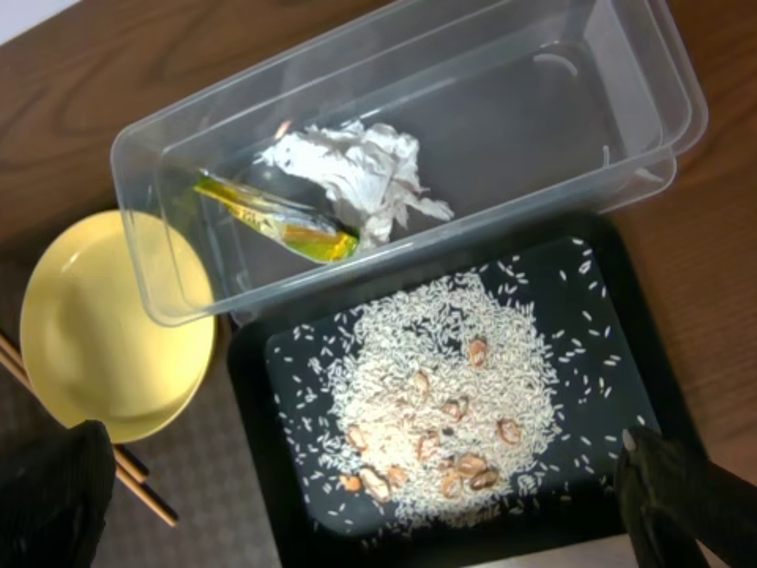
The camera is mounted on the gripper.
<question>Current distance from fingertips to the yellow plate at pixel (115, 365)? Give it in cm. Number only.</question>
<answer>39.1</answer>
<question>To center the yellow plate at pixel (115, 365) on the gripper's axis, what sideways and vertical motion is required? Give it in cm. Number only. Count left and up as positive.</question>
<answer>[20.5, -17.0]</answer>
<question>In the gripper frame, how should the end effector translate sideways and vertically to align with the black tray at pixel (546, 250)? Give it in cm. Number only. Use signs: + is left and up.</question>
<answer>[-12.6, -5.3]</answer>
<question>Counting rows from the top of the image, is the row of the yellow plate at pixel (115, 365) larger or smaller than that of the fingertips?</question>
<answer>smaller</answer>
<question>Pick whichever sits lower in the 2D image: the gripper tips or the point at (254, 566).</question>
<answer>the point at (254, 566)</answer>
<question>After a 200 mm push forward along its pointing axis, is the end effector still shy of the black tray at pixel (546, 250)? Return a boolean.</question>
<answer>true</answer>
